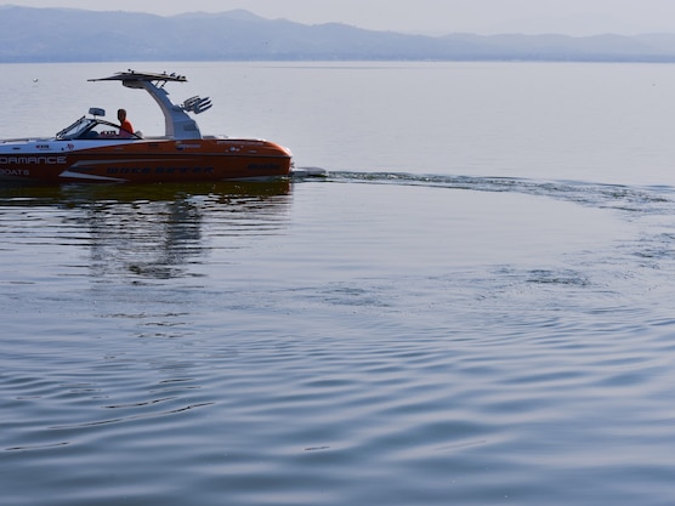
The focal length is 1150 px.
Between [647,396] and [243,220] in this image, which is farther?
[243,220]

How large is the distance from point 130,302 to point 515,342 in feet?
18.0

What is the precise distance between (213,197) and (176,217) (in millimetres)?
3833

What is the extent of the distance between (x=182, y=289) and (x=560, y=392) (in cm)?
743

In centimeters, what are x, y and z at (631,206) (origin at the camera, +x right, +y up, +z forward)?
(705, 111, 2754)

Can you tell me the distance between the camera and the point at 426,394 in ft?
34.0

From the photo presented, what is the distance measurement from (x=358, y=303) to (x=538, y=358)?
157 inches

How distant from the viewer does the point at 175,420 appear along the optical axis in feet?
31.2

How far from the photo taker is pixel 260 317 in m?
14.5

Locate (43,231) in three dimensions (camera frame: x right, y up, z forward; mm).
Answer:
(-5968, 443, 23139)

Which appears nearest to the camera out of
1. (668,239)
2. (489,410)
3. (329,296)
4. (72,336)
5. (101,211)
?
(489,410)

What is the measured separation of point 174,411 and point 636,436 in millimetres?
3848

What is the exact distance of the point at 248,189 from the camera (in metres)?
31.1

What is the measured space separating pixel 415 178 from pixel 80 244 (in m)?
14.7

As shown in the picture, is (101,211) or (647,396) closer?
(647,396)

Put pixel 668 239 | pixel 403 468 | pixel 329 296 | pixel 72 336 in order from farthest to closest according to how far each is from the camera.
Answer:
1. pixel 668 239
2. pixel 329 296
3. pixel 72 336
4. pixel 403 468

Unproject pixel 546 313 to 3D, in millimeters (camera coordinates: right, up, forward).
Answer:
(2687, -779, 14734)

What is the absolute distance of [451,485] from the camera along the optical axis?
26.4ft

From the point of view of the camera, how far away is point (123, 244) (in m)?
21.5

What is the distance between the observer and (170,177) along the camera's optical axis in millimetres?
31050

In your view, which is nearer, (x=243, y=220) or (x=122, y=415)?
(x=122, y=415)

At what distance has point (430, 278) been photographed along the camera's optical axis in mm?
17850

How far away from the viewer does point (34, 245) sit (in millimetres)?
21112
